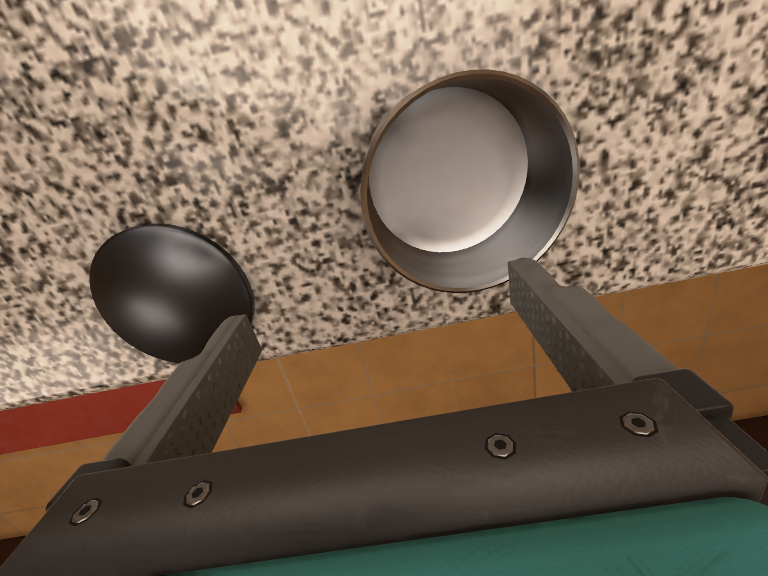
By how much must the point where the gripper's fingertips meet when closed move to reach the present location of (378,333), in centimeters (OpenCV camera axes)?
(-0.2, 3.1, 15.6)

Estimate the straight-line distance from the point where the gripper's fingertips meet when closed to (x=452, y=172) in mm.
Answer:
138

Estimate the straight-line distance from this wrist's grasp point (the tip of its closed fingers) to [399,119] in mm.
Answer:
141

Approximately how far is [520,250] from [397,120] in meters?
0.114

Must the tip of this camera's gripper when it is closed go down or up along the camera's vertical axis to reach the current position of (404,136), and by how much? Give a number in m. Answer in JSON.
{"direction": "up", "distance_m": 0.109}

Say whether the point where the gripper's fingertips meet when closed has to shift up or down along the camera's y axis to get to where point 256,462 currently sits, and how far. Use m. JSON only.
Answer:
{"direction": "down", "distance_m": 0.022}

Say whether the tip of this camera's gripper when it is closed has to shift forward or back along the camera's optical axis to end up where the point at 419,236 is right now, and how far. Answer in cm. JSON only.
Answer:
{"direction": "forward", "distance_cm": 11.3}

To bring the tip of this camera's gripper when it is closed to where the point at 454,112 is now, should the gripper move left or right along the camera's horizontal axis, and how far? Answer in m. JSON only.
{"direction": "right", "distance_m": 0.048}

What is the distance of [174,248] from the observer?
0.262 metres

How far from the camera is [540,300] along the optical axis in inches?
4.49

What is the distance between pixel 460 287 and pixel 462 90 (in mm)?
123

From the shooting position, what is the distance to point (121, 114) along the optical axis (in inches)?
9.03

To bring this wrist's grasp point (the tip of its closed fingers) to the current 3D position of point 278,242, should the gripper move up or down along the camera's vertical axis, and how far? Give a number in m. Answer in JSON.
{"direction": "up", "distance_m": 0.043}

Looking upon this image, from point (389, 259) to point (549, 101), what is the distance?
11.0 centimetres

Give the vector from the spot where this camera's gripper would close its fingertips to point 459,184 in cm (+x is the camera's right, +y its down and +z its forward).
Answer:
(5.6, -8.1, 9.7)

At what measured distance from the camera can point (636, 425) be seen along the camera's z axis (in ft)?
0.175

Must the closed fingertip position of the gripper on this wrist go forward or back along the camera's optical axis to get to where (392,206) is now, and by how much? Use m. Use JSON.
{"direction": "forward", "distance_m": 0.103}

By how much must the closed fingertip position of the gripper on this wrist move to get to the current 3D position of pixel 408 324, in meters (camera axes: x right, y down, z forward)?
(0.024, 0.023, 0.152)

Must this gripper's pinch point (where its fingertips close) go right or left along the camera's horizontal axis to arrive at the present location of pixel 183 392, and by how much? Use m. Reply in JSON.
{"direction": "left", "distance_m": 0.059}

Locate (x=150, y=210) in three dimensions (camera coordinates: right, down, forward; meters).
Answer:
(-0.169, -0.056, 0.257)
